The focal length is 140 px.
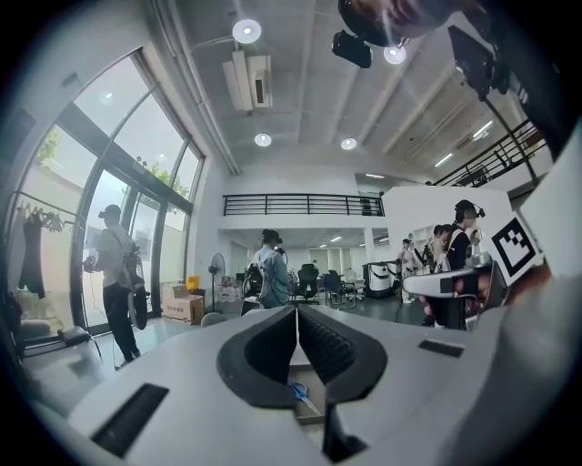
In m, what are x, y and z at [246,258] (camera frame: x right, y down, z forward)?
(-2.421, 1.291, 7.084)

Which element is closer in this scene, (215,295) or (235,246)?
(215,295)

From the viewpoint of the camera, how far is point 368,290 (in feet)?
11.554

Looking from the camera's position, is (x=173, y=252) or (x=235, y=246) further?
(x=235, y=246)

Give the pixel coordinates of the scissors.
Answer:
(298, 393)

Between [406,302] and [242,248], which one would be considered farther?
[242,248]

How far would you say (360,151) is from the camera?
16.536ft

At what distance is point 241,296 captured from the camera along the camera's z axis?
164.75 inches

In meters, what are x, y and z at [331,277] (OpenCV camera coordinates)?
(0.974, 1.065, 3.219)

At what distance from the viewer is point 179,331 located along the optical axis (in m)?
1.532

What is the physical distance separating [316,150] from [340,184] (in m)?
1.753

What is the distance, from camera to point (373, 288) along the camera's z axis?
3.396m

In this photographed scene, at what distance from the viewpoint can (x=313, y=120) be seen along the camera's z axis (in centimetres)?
391.5

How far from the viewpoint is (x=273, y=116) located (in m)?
3.698

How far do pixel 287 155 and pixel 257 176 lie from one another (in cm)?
146.1

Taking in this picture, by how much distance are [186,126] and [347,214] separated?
5448 mm

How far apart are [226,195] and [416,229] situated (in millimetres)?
6179

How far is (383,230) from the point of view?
4.683 m
